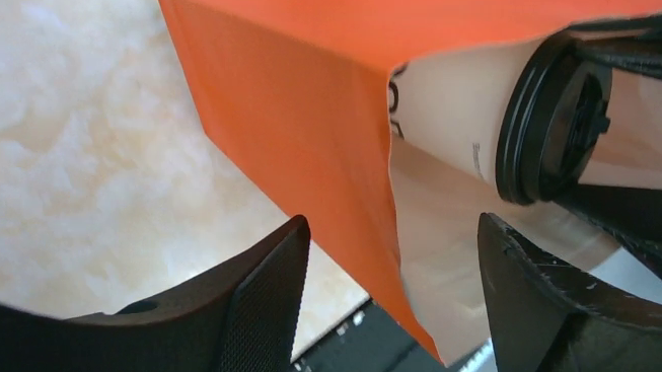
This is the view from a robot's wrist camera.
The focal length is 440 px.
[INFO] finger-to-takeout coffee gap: 8.4 cm
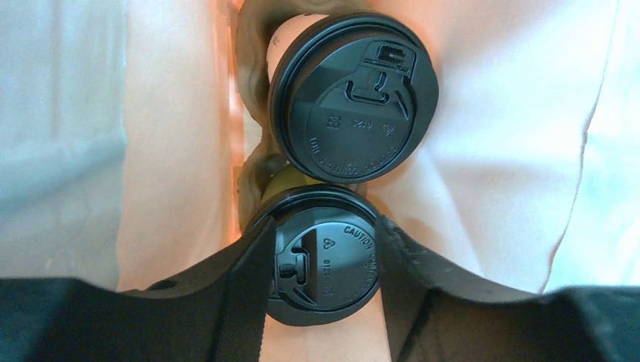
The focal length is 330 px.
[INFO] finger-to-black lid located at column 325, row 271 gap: 2.3 cm
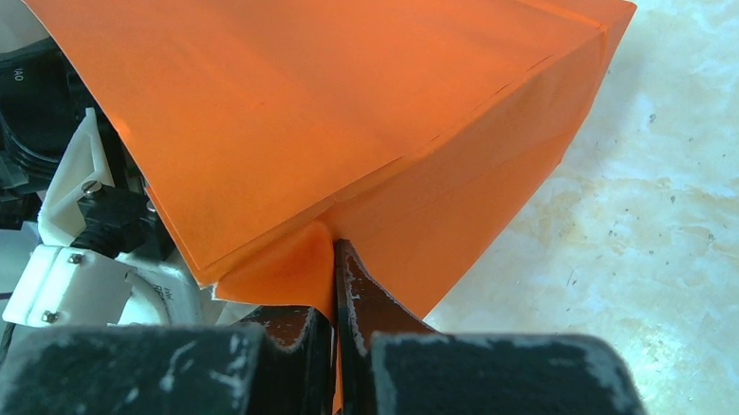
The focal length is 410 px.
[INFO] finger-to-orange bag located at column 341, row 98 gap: 5.3 cm
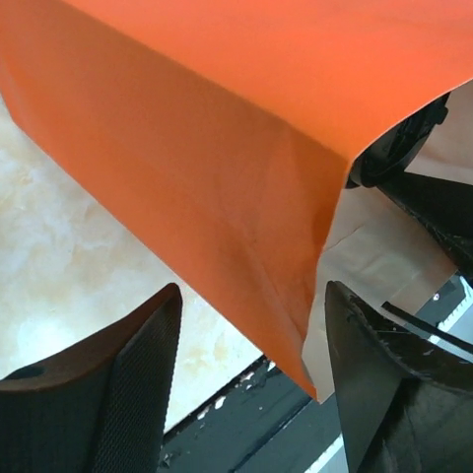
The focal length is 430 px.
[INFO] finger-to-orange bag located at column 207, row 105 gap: 6.7 cm
